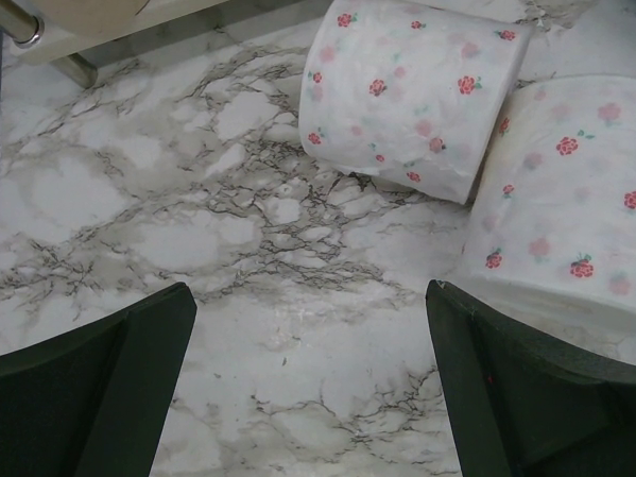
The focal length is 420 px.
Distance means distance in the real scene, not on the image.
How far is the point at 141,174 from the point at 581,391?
383 millimetres

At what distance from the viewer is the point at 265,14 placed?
380 millimetres

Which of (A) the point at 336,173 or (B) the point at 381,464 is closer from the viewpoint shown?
(B) the point at 381,464

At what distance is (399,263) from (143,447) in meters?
0.227

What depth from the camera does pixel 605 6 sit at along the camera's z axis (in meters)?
0.307

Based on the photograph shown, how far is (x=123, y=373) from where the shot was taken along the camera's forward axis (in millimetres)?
100

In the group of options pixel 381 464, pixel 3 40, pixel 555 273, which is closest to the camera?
pixel 555 273

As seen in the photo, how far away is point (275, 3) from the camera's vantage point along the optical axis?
1.247 ft

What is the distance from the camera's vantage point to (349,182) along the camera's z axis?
329mm

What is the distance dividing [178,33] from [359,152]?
10.02 inches

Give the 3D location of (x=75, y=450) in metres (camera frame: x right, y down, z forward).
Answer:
(-0.047, 0.041, 0.081)

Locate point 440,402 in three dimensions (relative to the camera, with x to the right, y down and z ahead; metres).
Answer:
(0.084, 0.112, 0.283)

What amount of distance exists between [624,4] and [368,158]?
0.238 m

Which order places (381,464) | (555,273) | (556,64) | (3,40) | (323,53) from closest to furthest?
1. (555,273)
2. (323,53)
3. (381,464)
4. (556,64)
5. (3,40)

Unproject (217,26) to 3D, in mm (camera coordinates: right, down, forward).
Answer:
(-95, -199, 391)

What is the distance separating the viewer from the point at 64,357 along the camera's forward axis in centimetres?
8.2

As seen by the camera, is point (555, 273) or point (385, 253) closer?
point (555, 273)

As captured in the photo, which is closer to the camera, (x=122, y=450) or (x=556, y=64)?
(x=122, y=450)

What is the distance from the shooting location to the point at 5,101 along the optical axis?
0.438 metres

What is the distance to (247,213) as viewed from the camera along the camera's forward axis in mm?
345

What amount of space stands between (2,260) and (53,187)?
0.084m

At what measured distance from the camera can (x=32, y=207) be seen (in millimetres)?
401

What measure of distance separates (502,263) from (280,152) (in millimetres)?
206
